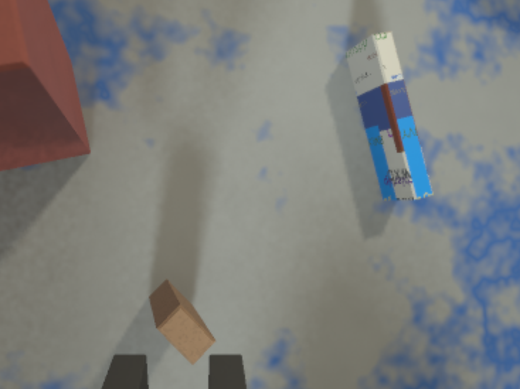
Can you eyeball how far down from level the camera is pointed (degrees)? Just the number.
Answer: 74
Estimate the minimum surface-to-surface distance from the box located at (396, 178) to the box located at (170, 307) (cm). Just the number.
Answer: 10.0
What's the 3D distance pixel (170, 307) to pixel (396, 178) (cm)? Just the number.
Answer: 11.4
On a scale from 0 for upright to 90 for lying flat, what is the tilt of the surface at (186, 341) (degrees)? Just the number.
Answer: 89
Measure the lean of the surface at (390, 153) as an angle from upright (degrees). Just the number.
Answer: 0
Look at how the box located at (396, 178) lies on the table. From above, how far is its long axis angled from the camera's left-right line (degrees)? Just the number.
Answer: 75
